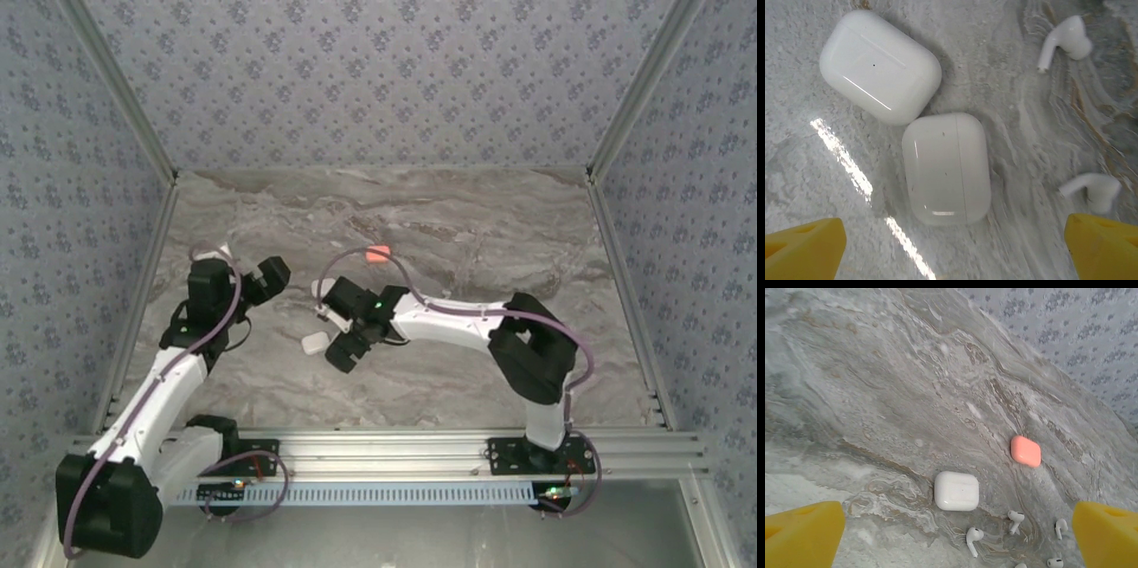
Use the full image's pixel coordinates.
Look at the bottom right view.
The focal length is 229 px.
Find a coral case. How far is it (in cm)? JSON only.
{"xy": [1025, 451], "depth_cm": 35.7}
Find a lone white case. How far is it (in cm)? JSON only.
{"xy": [956, 490], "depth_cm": 26.3}
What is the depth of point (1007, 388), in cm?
42.5
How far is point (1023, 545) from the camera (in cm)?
31.6
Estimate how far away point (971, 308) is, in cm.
45.6
